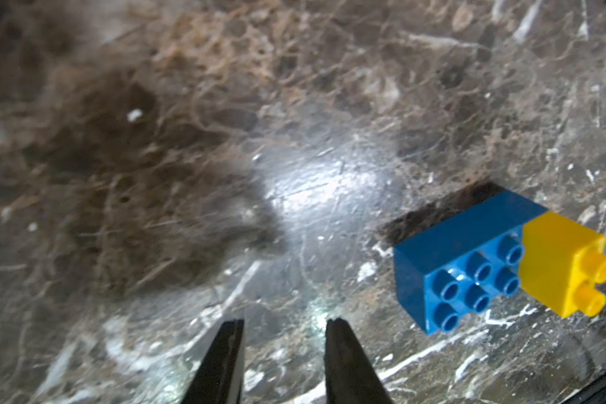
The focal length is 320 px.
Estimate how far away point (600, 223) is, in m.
0.19
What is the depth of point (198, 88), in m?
0.09
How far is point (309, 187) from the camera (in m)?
0.11
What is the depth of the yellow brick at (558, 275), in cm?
12.5
